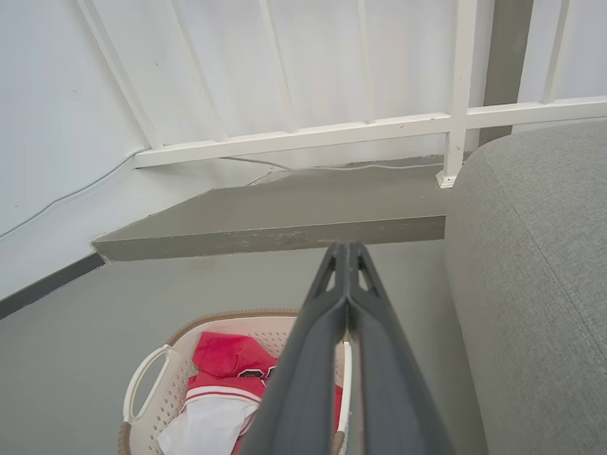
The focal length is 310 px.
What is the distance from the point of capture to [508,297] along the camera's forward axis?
26.9 centimetres

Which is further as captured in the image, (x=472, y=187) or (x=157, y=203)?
(x=157, y=203)

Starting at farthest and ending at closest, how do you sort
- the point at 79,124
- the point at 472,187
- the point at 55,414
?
the point at 79,124
the point at 55,414
the point at 472,187

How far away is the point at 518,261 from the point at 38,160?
1.01 meters

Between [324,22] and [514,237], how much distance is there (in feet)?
2.67

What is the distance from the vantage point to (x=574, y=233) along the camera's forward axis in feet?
0.80

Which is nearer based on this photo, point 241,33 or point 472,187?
point 472,187

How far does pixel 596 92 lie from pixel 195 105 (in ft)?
3.51

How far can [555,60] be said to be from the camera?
597mm

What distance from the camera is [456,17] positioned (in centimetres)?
58.7

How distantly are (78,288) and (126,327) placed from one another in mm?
275

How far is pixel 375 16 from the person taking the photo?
806 millimetres

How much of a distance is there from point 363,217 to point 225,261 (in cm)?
38.6

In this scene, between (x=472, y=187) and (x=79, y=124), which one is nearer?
(x=472, y=187)

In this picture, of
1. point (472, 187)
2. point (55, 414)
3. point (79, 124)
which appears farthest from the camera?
point (79, 124)

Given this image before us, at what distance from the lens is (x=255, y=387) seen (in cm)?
47.7

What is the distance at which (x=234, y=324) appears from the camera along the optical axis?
1.699ft

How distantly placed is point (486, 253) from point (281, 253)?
569 millimetres

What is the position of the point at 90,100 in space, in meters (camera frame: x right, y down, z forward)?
(-0.520, -0.313, 0.797)

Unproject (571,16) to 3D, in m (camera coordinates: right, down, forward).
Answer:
(0.536, -0.427, 0.543)

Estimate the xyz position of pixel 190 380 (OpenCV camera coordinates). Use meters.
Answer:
(-0.175, 0.238, 0.498)

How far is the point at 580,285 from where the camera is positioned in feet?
0.70

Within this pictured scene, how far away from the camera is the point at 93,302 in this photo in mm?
837
